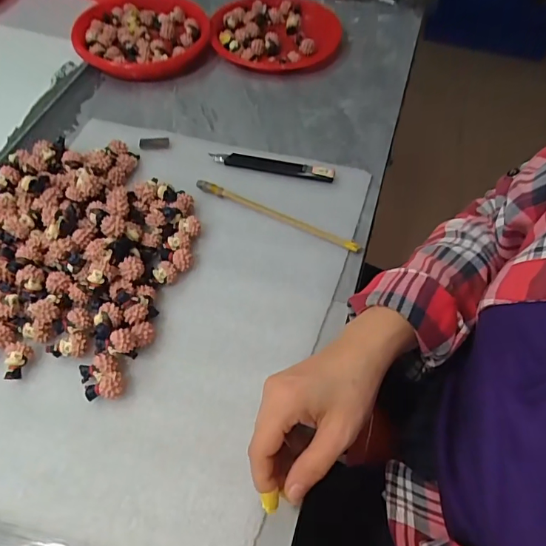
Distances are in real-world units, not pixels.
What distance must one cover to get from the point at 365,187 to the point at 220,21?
0.396 meters

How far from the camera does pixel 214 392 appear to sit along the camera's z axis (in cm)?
36.5

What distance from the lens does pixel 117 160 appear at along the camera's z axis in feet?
1.616

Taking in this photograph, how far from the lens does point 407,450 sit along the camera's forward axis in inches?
17.76

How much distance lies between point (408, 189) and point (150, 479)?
1019mm

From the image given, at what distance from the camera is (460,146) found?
3.973ft

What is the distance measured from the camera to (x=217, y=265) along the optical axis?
434mm

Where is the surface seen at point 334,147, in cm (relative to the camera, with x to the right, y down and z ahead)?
(7.2, -14.8, 52.6)

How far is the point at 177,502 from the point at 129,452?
53 mm

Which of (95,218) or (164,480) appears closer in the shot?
(164,480)

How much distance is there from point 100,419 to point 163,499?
0.080 m

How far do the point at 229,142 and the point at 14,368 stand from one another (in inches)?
13.16

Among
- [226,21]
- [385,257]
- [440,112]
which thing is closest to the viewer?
[226,21]

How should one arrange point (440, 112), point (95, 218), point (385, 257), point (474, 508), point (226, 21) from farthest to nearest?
point (385, 257), point (440, 112), point (226, 21), point (95, 218), point (474, 508)

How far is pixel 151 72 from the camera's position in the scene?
0.623 m

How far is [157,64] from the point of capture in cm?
61.5

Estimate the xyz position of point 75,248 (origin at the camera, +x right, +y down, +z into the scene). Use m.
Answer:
(-0.178, -0.022, 0.402)

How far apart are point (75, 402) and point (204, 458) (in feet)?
0.377

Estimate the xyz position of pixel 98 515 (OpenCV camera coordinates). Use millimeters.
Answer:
(-123, 171, 314)

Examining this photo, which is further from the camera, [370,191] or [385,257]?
[385,257]

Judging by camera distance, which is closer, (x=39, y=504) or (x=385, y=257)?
(x=39, y=504)

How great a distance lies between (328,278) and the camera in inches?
16.68

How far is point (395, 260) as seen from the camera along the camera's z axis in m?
1.375
